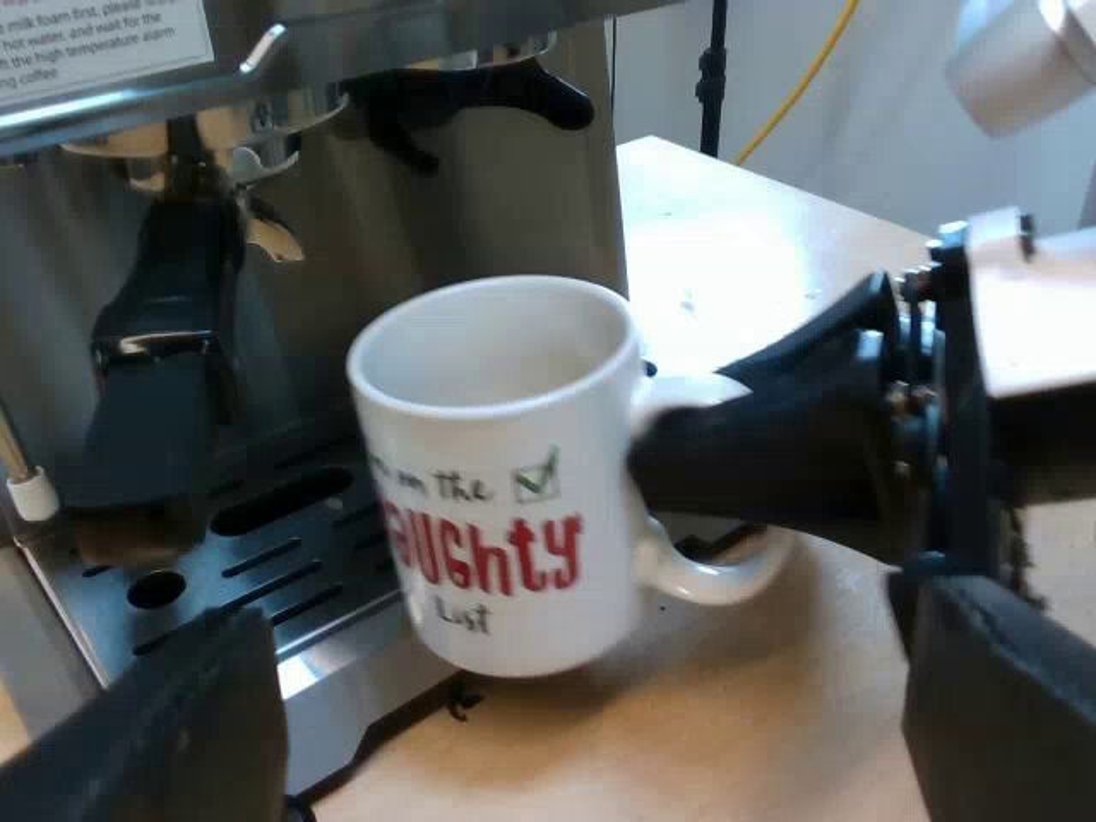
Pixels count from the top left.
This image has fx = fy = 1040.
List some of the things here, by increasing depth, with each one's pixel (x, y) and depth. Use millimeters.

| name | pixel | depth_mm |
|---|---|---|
| black portafilter | [161, 348] | 211 |
| black portafilter | [816, 444] | 243 |
| silver espresso machine | [204, 202] | 271 |
| black portafilter | [393, 105] | 354 |
| black stand pole | [711, 89] | 1260 |

